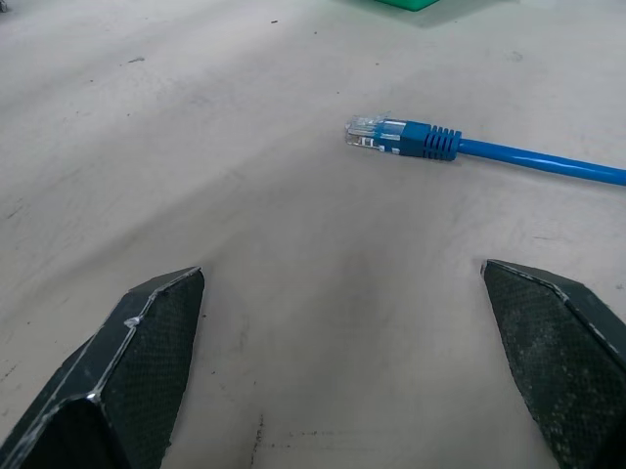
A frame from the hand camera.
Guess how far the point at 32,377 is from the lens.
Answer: 93mm
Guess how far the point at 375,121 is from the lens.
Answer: 137mm
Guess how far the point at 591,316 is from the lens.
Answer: 66mm
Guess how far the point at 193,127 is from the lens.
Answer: 155mm
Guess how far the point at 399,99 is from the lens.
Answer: 157mm
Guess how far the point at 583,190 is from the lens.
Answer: 120mm
